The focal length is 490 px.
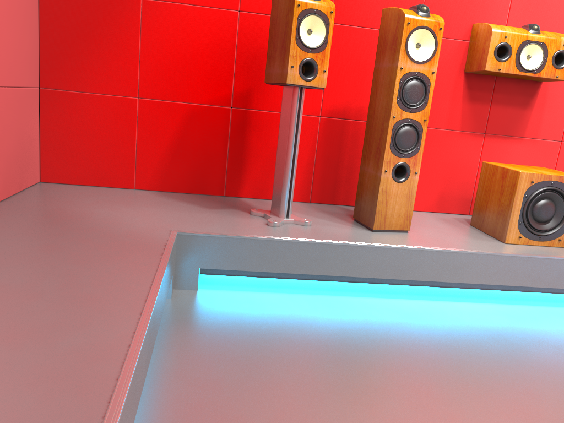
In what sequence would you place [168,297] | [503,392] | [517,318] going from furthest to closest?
[517,318], [168,297], [503,392]

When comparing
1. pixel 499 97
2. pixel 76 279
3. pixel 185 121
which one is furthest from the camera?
pixel 499 97

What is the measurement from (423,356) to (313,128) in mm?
1472

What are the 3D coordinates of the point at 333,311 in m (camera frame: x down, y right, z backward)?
(0.41, 0.21, -2.01)

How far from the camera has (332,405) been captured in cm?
138

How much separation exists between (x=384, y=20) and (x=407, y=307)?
1334 mm

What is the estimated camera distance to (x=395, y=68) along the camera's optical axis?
2193mm

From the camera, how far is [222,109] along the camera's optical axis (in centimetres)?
268

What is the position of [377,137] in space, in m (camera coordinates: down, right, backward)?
(-0.35, 0.46, -2.33)

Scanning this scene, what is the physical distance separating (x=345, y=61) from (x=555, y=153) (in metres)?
1.43

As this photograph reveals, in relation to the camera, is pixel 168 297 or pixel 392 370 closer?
pixel 392 370

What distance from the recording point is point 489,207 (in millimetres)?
2550

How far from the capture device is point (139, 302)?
1.33 m

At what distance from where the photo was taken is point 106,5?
2488mm

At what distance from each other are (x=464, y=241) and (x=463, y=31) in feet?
4.01

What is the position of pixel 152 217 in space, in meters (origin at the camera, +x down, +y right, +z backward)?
(0.03, -0.58, -2.19)

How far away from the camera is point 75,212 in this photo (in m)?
2.14

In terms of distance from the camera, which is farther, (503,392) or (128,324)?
(503,392)

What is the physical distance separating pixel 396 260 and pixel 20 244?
1.49 meters

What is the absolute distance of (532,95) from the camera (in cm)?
287

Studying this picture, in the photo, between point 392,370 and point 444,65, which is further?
point 444,65

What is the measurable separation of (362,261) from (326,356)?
23.4 inches

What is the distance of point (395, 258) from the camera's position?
2.15 meters
